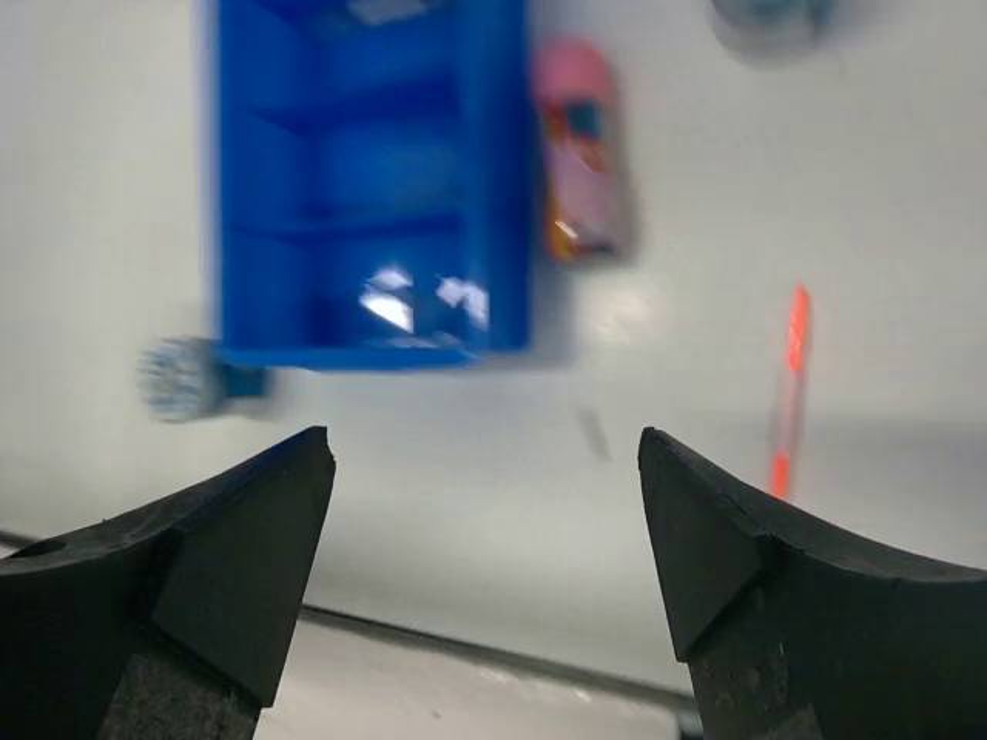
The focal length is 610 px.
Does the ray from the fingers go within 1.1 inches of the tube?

No

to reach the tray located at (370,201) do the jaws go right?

No

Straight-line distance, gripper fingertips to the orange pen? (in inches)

9.6 inches

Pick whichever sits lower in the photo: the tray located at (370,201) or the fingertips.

The fingertips

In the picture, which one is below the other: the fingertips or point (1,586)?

Point (1,586)

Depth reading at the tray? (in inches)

16.6 inches

